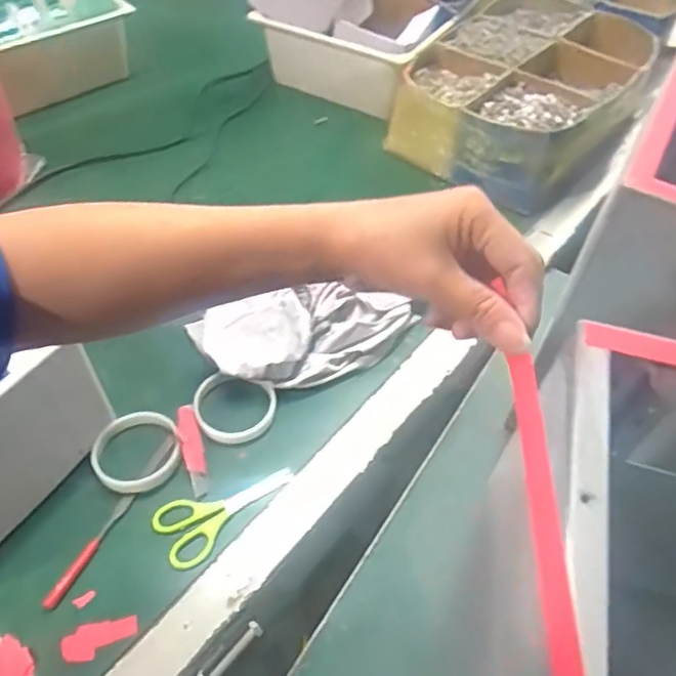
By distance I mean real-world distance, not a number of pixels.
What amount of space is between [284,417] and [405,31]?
683 mm

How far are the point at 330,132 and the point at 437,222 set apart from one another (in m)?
0.808

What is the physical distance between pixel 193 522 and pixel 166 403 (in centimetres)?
16.7

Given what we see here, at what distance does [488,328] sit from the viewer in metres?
0.281

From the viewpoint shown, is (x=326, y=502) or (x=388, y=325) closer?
(x=326, y=502)

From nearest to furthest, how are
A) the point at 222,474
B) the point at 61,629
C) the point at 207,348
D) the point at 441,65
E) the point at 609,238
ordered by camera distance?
the point at 609,238, the point at 61,629, the point at 222,474, the point at 207,348, the point at 441,65

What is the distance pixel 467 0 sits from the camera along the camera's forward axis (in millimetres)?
1024

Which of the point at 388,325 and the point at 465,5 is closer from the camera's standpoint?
the point at 388,325

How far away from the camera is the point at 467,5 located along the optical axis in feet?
3.361

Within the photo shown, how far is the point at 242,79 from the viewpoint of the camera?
3.553ft

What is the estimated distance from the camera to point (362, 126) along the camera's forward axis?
1026 millimetres

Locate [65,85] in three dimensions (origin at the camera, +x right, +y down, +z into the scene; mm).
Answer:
(-473, -438, 1073)

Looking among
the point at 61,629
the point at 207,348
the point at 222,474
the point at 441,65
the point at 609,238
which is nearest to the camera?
the point at 609,238

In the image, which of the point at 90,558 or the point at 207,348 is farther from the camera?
the point at 207,348

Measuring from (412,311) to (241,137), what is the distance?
487 mm

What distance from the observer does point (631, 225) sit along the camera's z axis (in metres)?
0.419

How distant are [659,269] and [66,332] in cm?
38.4

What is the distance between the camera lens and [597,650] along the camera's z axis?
0.230 metres

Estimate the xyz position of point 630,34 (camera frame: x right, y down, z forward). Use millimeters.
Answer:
(474, -492, 1003)

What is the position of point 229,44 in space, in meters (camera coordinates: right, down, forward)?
(-0.189, -0.514, 1.085)

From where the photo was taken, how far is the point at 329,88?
1.150 meters

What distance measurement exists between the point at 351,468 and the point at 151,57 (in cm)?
86.3

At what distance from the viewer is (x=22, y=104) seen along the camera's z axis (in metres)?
1.083
